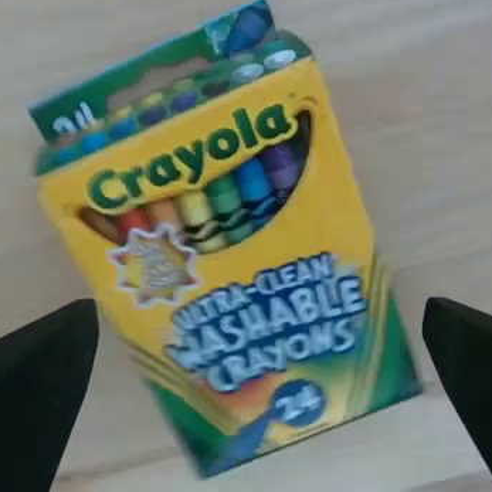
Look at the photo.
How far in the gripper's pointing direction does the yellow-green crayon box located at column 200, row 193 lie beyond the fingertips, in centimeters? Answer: ~1.4 centimeters
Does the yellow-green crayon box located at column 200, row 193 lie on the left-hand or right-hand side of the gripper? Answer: left
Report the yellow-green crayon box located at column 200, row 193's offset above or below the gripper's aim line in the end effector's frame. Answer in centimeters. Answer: up 2.8 centimeters
